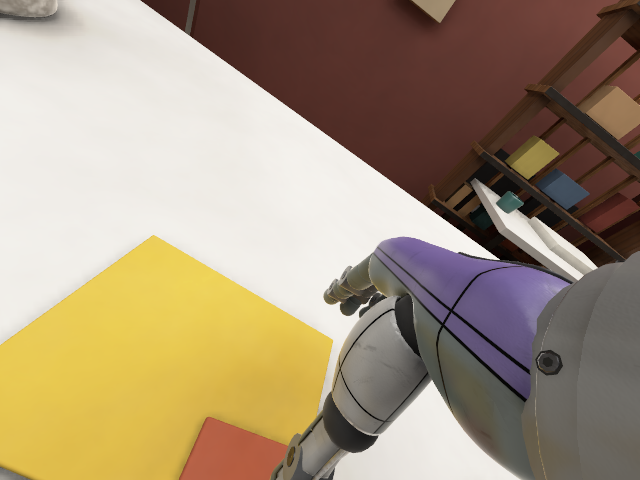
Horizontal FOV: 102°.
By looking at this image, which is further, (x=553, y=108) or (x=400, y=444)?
(x=553, y=108)

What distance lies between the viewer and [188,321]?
0.224 m

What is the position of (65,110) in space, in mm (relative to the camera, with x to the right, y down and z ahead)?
(-318, -162, 324)

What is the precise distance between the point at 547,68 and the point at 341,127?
1608 mm

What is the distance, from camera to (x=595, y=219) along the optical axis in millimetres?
1700

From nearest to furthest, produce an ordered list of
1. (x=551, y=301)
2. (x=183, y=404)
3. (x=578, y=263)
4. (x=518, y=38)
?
(x=551, y=301) < (x=183, y=404) < (x=578, y=263) < (x=518, y=38)

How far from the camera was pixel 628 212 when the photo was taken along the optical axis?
1631 millimetres

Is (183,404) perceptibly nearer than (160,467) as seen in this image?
No

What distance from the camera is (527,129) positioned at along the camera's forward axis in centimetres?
215.4

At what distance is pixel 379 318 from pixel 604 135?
2.083 meters

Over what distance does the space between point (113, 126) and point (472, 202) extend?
201.9 centimetres

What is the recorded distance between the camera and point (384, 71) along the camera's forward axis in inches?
86.58

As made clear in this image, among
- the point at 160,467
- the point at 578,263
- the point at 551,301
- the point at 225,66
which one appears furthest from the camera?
the point at 578,263

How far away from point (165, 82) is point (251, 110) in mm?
179

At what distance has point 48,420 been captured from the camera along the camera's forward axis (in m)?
0.150

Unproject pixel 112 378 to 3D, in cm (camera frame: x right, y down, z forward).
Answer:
(-14.1, 9.4, 17.6)

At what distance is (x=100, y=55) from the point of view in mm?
443

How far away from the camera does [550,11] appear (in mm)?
1774

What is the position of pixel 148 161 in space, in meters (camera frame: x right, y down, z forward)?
(-0.224, -0.103, 0.340)

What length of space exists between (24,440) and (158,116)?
42.2cm

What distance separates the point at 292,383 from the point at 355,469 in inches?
3.55

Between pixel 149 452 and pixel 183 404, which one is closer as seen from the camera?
pixel 149 452

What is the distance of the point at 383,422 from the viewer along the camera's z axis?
0.284 feet
